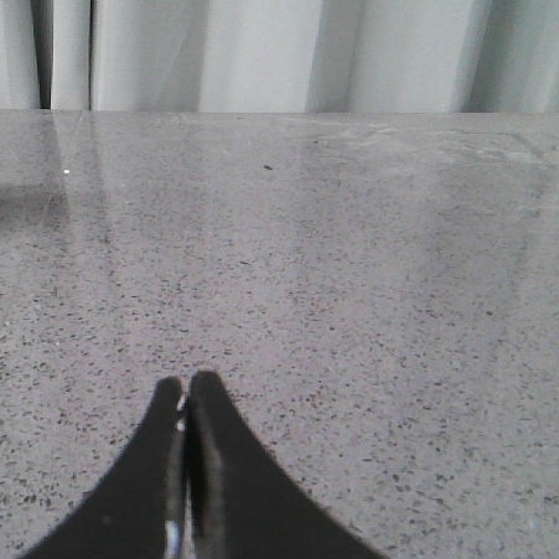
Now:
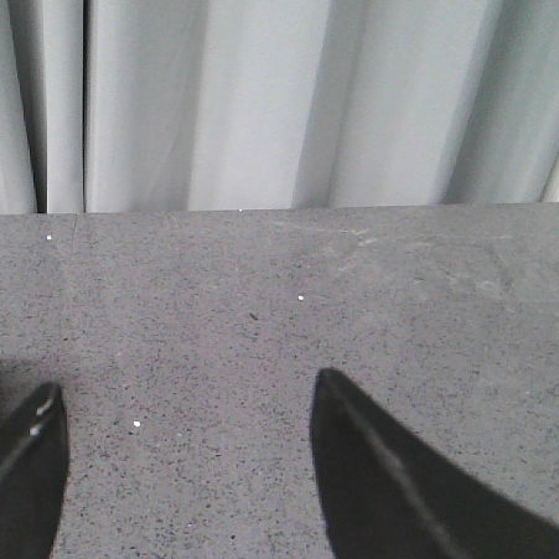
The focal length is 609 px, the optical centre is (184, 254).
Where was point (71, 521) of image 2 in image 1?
[64, 279]
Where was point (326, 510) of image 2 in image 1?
on the gripper
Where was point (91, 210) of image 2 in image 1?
[96, 108]
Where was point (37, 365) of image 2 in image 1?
[34, 188]
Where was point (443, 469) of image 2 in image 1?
on the gripper
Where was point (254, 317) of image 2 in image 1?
[269, 168]
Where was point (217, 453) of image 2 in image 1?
[230, 242]
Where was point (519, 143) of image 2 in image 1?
[539, 47]
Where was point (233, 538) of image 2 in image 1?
[249, 293]
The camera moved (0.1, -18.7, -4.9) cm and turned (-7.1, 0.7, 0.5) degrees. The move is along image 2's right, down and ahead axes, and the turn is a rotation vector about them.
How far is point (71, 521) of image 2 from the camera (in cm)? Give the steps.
Match in image 1: (64, 279)
Lens distortion: small
With the camera's turn undone = (64, 279) rotated by (7.1, -0.7, -0.5) degrees = (56, 204)
Disparity in y = 204 − 521 = -317 px
Pixels from centre = 204 − 254 = -50 px
Depth = (focal length × move down − pixels from centre × move ahead) / disparity = (609 × (-18.7) − (-50) × (-4.9)) / (-317) = (-11388.3 − 245) / (-317) = -11633.3 / (-317) = 36.7 cm
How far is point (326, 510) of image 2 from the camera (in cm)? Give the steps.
Match in image 1: it moves with the camera, so can't triangulate
Estimated depth ≈ 10.6 cm
